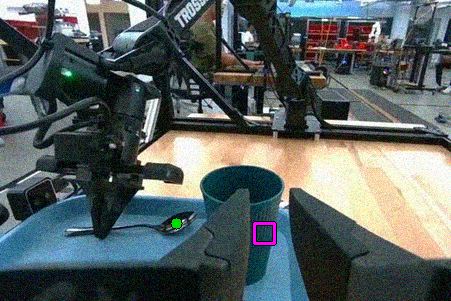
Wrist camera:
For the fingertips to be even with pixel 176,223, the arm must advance 219 mm.
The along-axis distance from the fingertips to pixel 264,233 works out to 124 mm.
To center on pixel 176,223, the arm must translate left.
